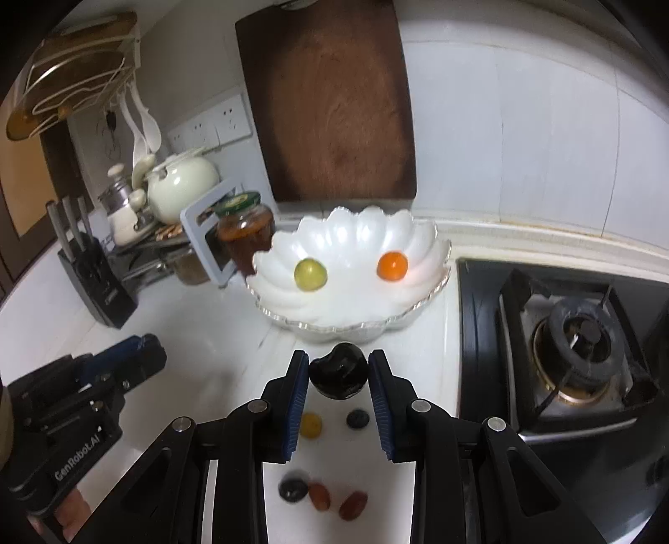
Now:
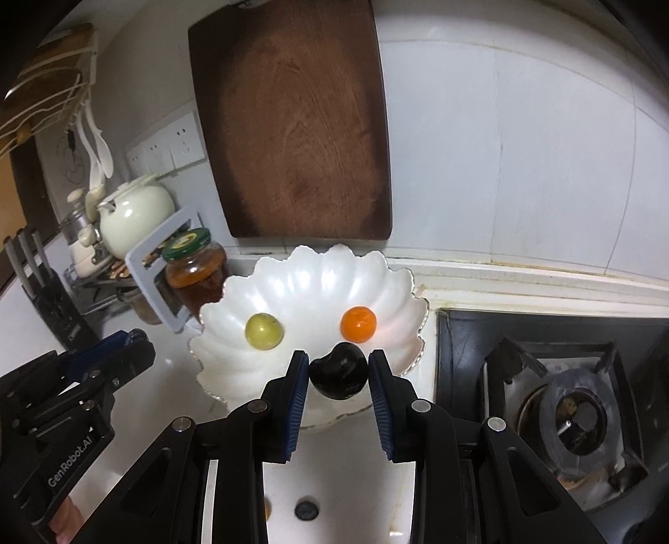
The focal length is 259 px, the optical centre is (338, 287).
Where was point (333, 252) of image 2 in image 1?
[366, 212]
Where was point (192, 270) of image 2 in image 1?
[243, 226]
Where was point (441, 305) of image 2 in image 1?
[460, 255]
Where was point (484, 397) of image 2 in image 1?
[503, 323]
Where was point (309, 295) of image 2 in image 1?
[346, 247]
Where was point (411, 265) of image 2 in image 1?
[433, 221]
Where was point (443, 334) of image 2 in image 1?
[463, 277]
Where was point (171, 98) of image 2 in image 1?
[217, 83]
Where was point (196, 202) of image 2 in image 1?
[239, 174]
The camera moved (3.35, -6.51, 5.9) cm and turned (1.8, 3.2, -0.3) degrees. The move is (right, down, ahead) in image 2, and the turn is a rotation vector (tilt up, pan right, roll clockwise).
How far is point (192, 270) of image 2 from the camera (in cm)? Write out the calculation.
In image 1: (243, 226)
Lens distortion: too large to triangulate
Depth by eye ≈ 31.5 cm
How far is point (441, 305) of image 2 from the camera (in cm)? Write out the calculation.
In image 1: (460, 255)
Lens distortion: too large to triangulate
Depth by eye ≈ 35.3 cm
